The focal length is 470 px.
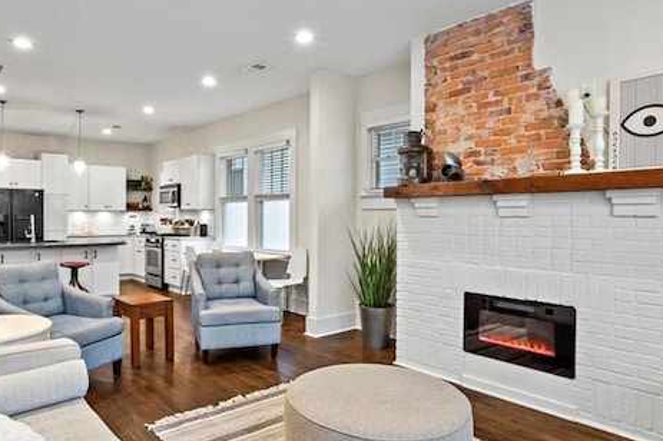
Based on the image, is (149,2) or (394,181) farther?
(394,181)

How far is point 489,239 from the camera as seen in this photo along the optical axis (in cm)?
365

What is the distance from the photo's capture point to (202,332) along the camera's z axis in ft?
12.9

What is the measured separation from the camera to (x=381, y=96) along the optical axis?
521cm

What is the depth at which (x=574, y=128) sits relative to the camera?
3181 millimetres

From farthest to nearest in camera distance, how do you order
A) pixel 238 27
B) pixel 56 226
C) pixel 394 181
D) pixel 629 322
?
1. pixel 56 226
2. pixel 394 181
3. pixel 238 27
4. pixel 629 322

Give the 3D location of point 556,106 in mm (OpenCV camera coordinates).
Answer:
(1555, -797, 3447)

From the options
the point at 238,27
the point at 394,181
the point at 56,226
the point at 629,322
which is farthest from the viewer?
the point at 56,226

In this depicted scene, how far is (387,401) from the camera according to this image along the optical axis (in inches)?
89.2

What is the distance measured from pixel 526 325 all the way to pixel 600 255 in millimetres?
725

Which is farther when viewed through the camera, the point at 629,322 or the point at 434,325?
the point at 434,325

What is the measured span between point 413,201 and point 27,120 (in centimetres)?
651

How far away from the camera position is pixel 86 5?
3300 millimetres

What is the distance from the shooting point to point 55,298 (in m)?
3.72

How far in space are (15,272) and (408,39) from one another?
393 cm

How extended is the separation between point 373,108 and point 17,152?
22.0 ft

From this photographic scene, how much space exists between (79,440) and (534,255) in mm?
2990

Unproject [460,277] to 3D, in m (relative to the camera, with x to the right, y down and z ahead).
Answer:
(1.00, 0.45, 3.82)

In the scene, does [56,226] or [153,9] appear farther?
[56,226]

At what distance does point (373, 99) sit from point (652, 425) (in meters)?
3.76

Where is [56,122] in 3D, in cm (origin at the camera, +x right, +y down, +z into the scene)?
(-455, -163, 726)

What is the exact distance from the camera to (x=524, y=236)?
3460 millimetres

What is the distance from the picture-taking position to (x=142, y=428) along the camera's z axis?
8.98ft
